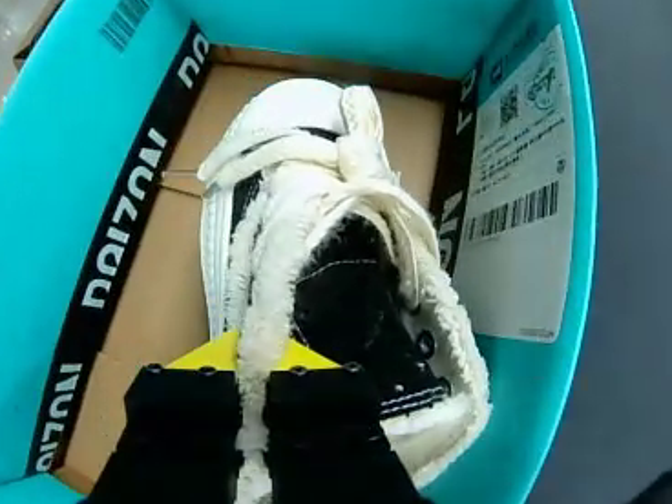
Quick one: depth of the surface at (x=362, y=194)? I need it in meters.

0.128 m

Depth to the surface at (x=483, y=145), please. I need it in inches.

7.4 in

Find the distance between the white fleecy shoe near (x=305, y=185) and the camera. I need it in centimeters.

12.5 cm

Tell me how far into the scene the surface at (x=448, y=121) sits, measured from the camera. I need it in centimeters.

24.6 cm

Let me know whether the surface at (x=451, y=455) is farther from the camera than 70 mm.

Yes

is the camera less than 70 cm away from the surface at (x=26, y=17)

No

